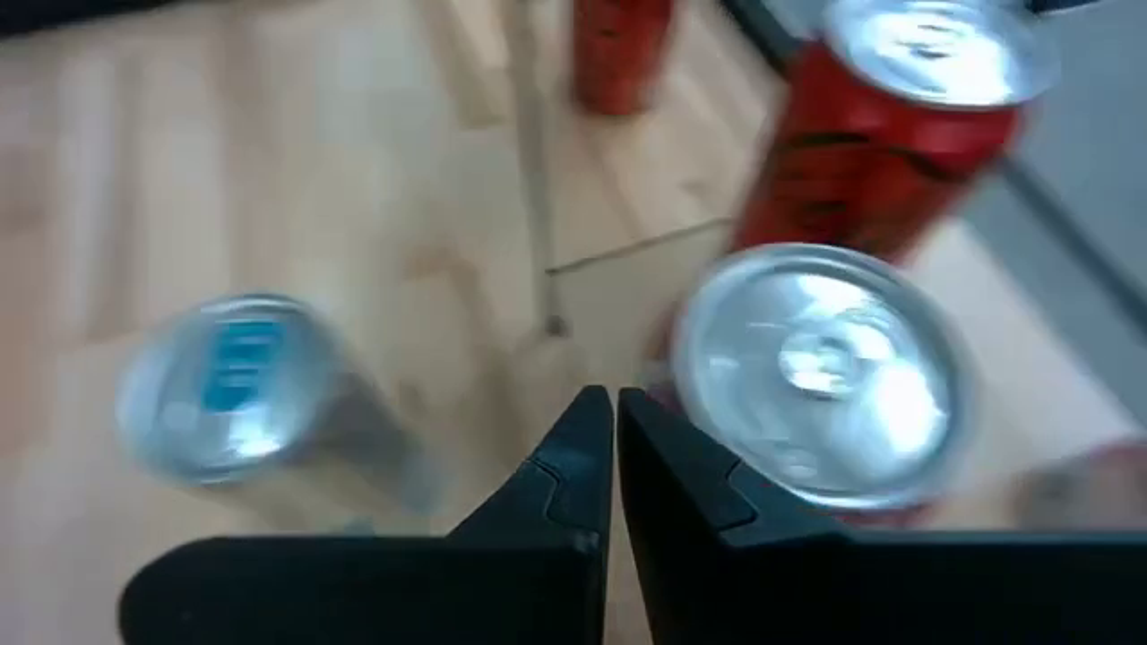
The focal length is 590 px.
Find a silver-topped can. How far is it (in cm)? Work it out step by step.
Pixel: (818, 368)
Opposite edges: (687, 302), (963, 440)
Apparent span = sqrt((963 - 687)**2 + (440 - 302)**2) = 309 px
Actual span ~ 5.4 cm
Depth = focal length * actual span / apparent span = 590 * 5.4 / 309 = 10.3 cm
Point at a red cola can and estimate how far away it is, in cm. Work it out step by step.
Pixel: (922, 72)
Opposite edges: (789, 98), (983, 167)
Apparent span = sqrt((983 - 789)**2 + (167 - 98)**2) = 206 px
Actual span ~ 5.4 cm
Depth = focal length * actual span / apparent span = 590 * 5.4 / 206 = 15.5 cm
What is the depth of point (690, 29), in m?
0.418
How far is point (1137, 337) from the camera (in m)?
1.236
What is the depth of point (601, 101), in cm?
35.6
